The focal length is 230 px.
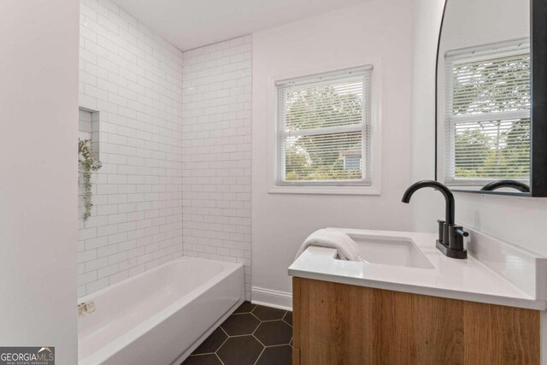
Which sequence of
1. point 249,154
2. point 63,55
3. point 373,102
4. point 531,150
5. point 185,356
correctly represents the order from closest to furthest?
point 531,150 < point 63,55 < point 185,356 < point 373,102 < point 249,154

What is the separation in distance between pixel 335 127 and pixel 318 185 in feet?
1.85

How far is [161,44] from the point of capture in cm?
244

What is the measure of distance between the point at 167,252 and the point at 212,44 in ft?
7.79

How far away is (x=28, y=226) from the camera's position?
26.6 inches

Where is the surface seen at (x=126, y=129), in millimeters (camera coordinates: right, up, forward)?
(-1353, 489, 2102)

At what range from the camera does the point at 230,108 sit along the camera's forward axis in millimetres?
2467

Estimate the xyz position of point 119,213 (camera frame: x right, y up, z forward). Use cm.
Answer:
(-138, -28, 204)

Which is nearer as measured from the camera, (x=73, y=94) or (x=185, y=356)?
(x=73, y=94)

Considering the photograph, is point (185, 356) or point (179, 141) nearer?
point (185, 356)

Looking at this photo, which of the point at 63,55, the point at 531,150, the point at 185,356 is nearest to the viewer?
the point at 531,150

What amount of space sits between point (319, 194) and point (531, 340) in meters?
1.62

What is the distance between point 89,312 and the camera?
5.58ft

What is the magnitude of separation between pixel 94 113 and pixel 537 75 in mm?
2545

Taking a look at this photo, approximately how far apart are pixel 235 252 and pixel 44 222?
1.87 meters

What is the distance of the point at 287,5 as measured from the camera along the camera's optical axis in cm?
202

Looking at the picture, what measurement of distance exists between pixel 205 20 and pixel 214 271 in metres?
2.51

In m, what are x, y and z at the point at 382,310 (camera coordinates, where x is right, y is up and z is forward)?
(0.32, -0.37, 0.66)

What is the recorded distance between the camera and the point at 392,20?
190 centimetres

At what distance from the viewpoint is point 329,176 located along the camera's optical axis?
2160mm

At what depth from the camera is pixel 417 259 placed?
1056mm

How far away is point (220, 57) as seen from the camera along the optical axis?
2.52 meters

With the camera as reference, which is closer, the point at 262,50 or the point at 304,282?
the point at 304,282
